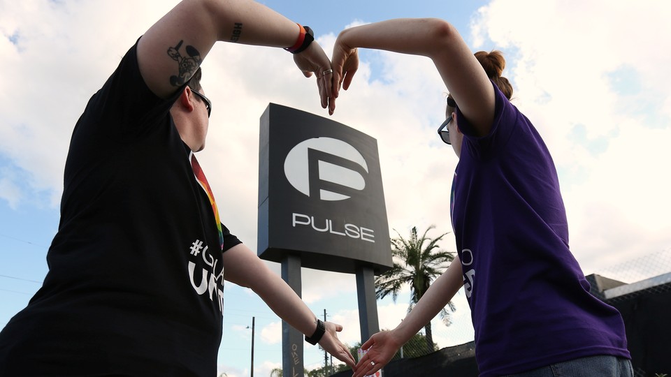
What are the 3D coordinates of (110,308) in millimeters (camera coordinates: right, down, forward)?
(-489, 260, 938)

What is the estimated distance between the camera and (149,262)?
1031 mm

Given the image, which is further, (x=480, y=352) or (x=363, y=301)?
(x=363, y=301)

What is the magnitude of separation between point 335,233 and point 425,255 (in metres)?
13.1

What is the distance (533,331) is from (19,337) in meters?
1.23

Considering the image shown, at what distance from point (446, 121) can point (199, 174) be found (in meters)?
1.08

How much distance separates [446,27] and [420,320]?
4.35 feet

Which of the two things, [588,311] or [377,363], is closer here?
[588,311]

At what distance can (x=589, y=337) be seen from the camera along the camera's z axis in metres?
1.15

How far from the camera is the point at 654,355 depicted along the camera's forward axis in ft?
14.6

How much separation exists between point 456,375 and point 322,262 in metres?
5.81

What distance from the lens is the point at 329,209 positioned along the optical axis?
11.5 m

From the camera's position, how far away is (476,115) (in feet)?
4.43

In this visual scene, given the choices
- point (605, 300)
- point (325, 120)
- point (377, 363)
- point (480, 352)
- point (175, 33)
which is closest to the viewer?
point (175, 33)

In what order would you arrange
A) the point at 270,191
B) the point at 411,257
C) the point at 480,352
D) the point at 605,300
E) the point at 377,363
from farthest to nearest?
the point at 411,257 > the point at 270,191 > the point at 605,300 > the point at 377,363 > the point at 480,352

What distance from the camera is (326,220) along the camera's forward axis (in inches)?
448

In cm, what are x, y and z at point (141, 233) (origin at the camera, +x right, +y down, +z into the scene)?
(-47, 11, 105)

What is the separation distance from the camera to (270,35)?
4.41 feet

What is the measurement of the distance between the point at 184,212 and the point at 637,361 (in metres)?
5.24

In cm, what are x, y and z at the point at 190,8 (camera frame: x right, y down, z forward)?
(-37, -45, 109)

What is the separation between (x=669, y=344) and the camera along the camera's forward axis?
435cm

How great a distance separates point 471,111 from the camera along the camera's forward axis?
1345 mm

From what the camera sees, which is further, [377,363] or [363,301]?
[363,301]
